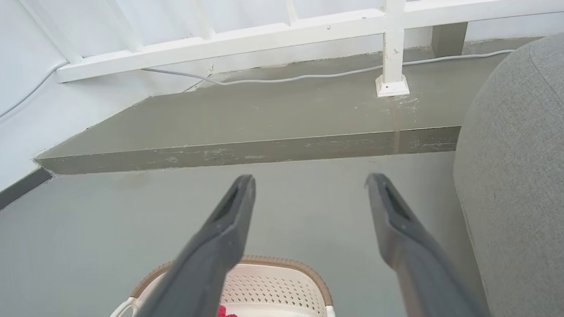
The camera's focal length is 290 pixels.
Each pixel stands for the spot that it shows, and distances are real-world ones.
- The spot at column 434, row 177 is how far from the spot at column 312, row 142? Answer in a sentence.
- As the crow flies, the spot at column 312, row 142 to the spot at column 434, row 177 is 26.3 cm.
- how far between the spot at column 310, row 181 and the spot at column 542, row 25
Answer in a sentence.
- The estimated distance from the spot at column 542, row 25 to the spot at column 310, row 181 is 73.2 cm.
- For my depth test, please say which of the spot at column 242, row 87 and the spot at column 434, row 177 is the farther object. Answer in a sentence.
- Between the spot at column 242, row 87 and the spot at column 434, row 177, the greater distance from the camera belongs to the spot at column 242, row 87.
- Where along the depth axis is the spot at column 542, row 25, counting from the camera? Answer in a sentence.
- The spot at column 542, row 25 sits 67.7 cm from the camera.
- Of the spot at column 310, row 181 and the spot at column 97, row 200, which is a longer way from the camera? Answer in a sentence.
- Between the spot at column 310, row 181 and the spot at column 97, row 200, the one lying at greater depth is the spot at column 97, row 200.
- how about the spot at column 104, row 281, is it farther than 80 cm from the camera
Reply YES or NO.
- NO
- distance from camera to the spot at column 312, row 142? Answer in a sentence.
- The distance between the lens and the spot at column 312, row 142 is 63.5 cm.
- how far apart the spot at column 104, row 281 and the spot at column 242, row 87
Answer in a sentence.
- A string stretched from the spot at column 104, row 281 to the spot at column 242, row 87 would measure 58.1 cm.
